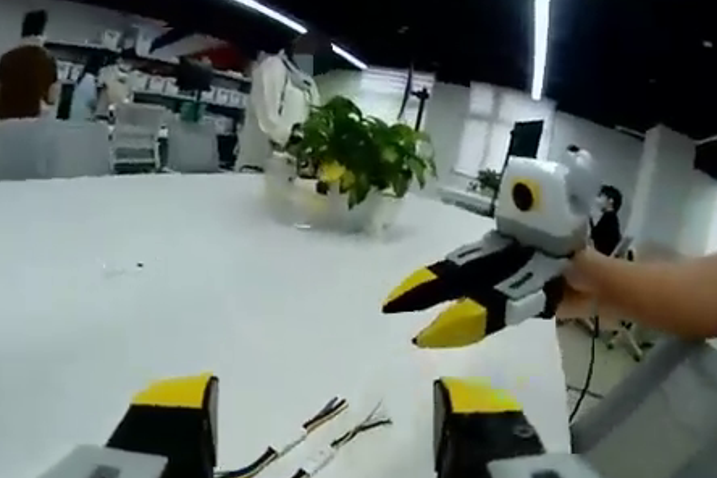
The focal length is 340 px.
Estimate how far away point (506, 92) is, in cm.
471.4
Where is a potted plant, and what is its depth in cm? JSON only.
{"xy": [359, 160], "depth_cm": 79.4}
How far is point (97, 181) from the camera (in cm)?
80.9
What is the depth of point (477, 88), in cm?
493.5
